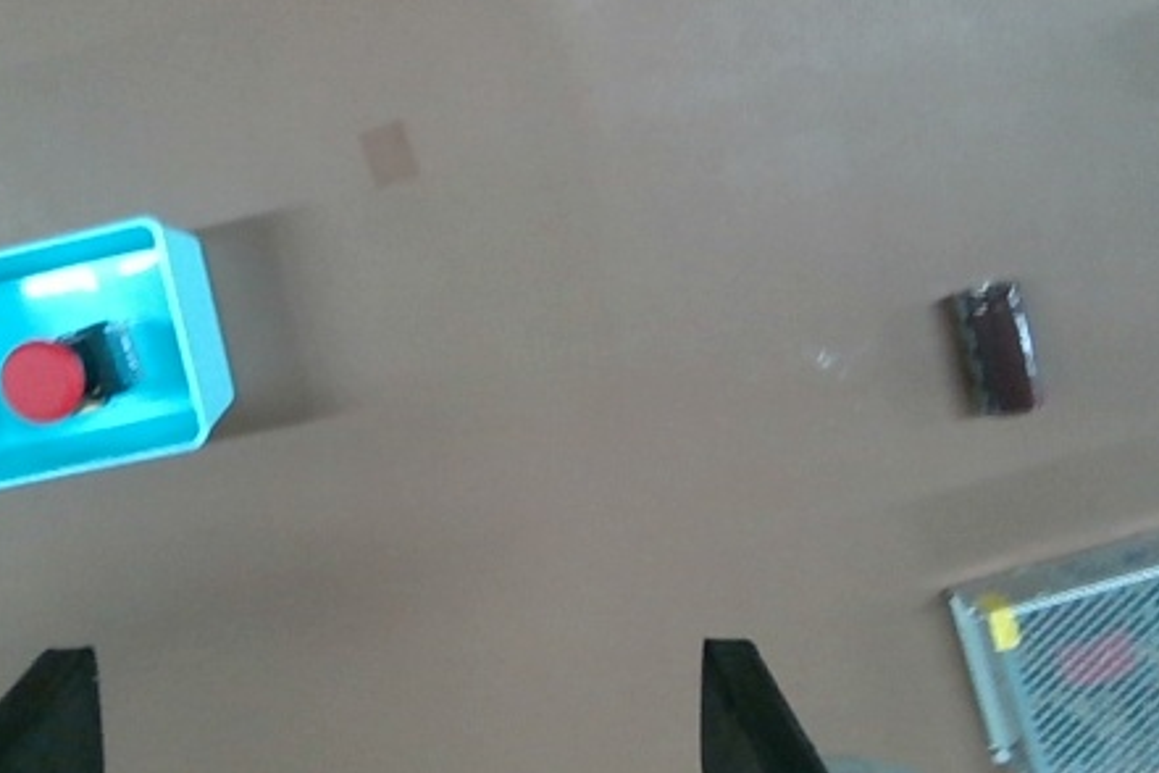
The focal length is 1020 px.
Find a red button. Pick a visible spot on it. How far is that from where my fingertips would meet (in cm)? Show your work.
Where the fingertips would meet: pixel (406, 667), depth ≈ 16.4 cm
Red button: pixel (45, 382), depth ≈ 45.9 cm
Ahead = object depth − fingertip depth = 45.9 − 16.4 = 29.5 cm
Right of the fingertips ≈ -18.2 cm
Down from the fingertips ≈ -1.7 cm
Distance = √(ahead² + right² + down²) = √(29.5² + (-18.2)² + (-1.7)²) = 34.7 cm
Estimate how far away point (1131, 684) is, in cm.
48.0
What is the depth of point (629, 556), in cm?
52.9
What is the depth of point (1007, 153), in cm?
50.5
